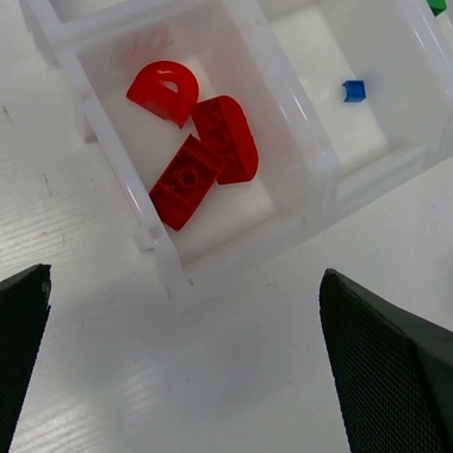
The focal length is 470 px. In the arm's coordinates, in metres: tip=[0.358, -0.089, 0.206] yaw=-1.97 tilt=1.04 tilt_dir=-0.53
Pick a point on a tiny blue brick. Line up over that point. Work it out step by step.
Tiny blue brick: at (354, 86)
Going straight down, the gripper lands at: (134, 281)
Gap right in the image ≈ 0.177 m
Gap up in the image ≈ 0.165 m
Image right, in the arm's axes = (cos(yaw), sin(yaw)) = (cos(-1.97), sin(-1.97)) = (-0.389, -0.921)
Image up, in the arm's axes = (-sin(yaw), cos(yaw)) = (0.921, -0.389)
Move = gap right × image right + gap up × image up = 0.177 × (-0.389, -0.921) + 0.165 × (0.921, -0.389) = (0.083, -0.227) m
Goal = tip + move = (0.358, -0.089) + (0.083, -0.227) = (0.441, -0.316) m
Length of the move = √(0.083² + (-0.227)²) = 0.242 m
Lined up to begin with (within 0.02 m)? 0.242 ≥ 0.02, so no
